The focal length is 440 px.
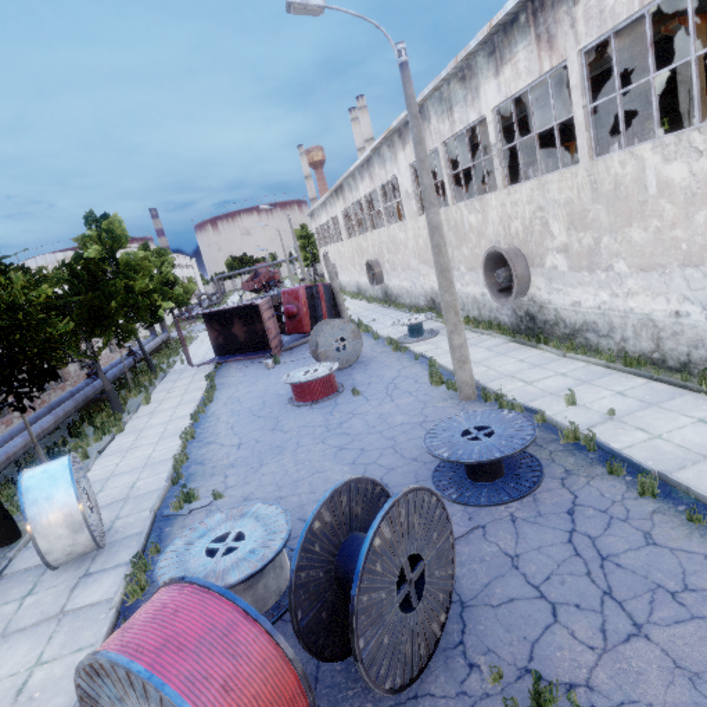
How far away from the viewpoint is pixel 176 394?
21287mm

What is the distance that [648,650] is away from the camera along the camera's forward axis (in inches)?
186

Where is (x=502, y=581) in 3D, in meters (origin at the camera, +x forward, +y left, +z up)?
(6.04, -2.01, -3.07)

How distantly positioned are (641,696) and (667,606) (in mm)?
1225

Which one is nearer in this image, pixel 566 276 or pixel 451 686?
pixel 451 686

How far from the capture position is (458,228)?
19.4 meters

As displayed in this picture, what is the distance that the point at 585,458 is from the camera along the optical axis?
8291mm

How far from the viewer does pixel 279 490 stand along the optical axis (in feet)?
32.5

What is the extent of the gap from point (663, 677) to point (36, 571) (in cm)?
1064

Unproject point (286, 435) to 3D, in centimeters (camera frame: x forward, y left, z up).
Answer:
(1289, 194, -237)

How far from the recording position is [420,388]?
14.0 metres

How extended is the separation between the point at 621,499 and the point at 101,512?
11257 millimetres

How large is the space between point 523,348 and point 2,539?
51.2 feet

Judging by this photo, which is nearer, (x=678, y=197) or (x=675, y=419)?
(x=675, y=419)

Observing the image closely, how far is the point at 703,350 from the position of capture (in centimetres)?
994

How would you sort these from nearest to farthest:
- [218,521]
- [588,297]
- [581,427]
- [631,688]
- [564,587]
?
1. [631,688]
2. [564,587]
3. [218,521]
4. [581,427]
5. [588,297]

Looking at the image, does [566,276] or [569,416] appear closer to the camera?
[569,416]

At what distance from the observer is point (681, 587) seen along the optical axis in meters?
5.32

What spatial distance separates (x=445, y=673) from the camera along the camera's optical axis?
5.02 meters

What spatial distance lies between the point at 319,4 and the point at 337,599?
37.5ft

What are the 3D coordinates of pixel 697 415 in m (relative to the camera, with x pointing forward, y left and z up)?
(8.77, -6.80, -1.21)

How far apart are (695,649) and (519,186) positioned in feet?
43.4

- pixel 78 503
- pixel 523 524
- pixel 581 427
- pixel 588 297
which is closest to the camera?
pixel 523 524
